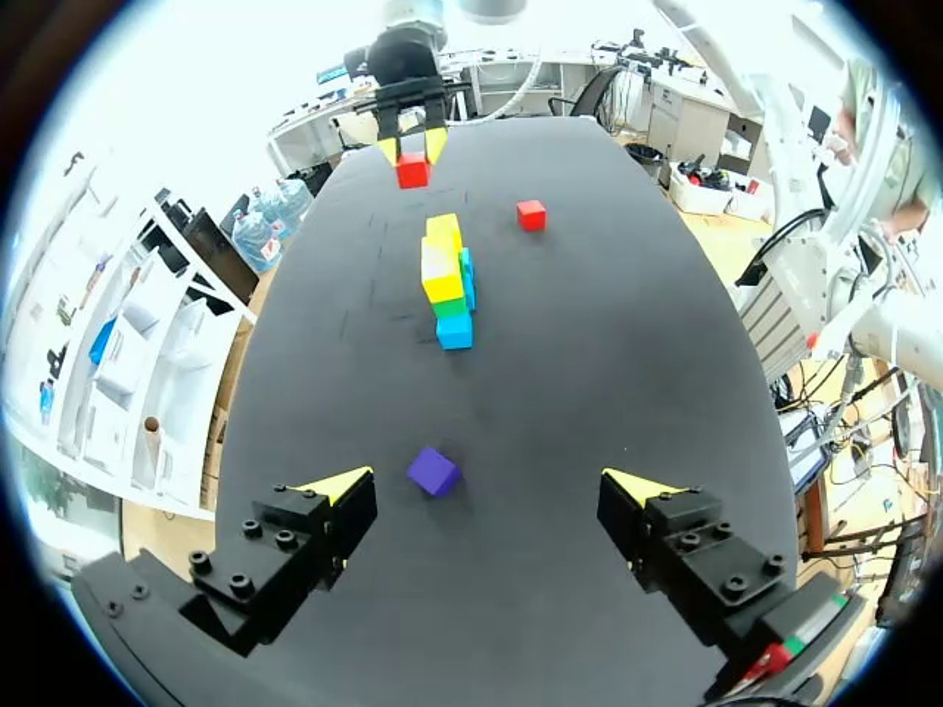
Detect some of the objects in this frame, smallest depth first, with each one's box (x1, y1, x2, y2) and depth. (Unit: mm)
- yellow block: [603, 468, 687, 507]; 85 mm
- yellow block: [292, 467, 373, 505]; 85 mm
- purple cube: [408, 448, 460, 496]; 235 mm
- yellow block: [421, 239, 464, 303]; 251 mm
- yellow block: [376, 137, 399, 168]; 258 mm
- yellow block: [424, 127, 448, 165]; 259 mm
- green block: [432, 298, 469, 318]; 285 mm
- yellow block: [426, 214, 463, 256]; 285 mm
- blue cube: [436, 312, 473, 351]; 297 mm
- black trash bin: [625, 143, 665, 183]; 1377 mm
- white storage box: [669, 163, 731, 215]; 1411 mm
- clear water bottle: [233, 211, 281, 272]; 1510 mm
- clear water bottle: [277, 180, 314, 230]; 1608 mm

